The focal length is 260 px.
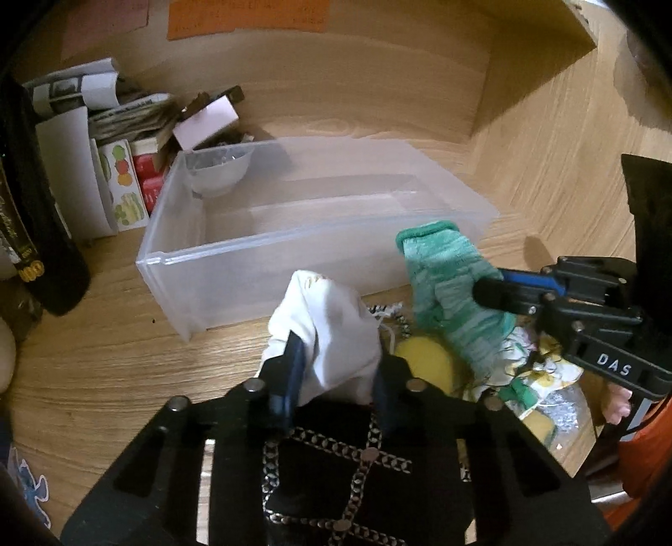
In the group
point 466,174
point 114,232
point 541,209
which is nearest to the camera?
point 114,232

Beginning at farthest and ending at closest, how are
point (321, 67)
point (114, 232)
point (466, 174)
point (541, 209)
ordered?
point (466, 174) → point (541, 209) → point (321, 67) → point (114, 232)

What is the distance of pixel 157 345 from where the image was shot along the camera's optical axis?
0.145 meters

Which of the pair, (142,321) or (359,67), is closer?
(142,321)

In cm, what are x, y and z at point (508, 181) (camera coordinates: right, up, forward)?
(30.7, 15.8, 36.1)

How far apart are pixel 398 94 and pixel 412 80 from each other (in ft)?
0.119

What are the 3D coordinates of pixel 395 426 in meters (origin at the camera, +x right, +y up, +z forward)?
(0.018, -0.046, 0.065)

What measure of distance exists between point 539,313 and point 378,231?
0.340 ft

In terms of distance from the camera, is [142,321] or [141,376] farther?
[142,321]

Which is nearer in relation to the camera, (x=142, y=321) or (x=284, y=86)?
(x=142, y=321)

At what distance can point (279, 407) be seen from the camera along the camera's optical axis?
0.234ft

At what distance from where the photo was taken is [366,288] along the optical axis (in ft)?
0.640

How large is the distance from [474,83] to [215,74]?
43.2 cm

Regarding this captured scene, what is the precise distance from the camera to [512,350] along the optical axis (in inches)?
4.65

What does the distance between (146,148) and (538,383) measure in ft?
1.191

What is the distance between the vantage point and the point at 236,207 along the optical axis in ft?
0.865

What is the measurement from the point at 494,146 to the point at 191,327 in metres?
0.518

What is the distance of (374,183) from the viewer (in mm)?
305

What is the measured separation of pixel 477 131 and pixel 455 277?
424mm

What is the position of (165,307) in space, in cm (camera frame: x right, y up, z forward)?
(-9.8, -2.1, 12.5)

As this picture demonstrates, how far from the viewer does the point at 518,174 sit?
0.337 metres

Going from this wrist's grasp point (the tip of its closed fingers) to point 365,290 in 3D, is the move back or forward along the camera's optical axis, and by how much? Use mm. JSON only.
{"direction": "forward", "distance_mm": 66}

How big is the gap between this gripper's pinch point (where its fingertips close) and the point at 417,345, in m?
0.050

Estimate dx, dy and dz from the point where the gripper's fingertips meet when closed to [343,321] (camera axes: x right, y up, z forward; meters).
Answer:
(0.004, 0.015, -0.031)

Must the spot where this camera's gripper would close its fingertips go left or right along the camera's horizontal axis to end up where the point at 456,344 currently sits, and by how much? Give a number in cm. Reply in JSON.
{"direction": "right", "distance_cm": 7.2}

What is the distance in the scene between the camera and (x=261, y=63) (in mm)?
241

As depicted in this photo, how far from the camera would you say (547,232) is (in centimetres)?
30.7
